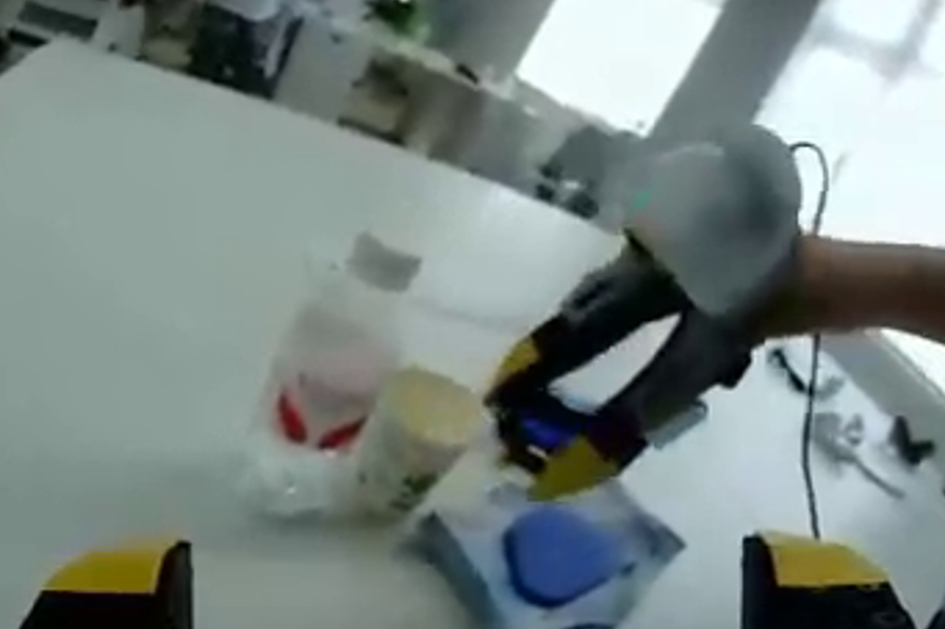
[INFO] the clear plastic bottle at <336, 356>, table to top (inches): 6.5
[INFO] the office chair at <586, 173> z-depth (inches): 110.1
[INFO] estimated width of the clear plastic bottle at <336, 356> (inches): 2.1
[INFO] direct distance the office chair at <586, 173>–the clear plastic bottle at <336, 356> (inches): 106.8
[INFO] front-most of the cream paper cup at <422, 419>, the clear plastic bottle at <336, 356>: clear plastic bottle
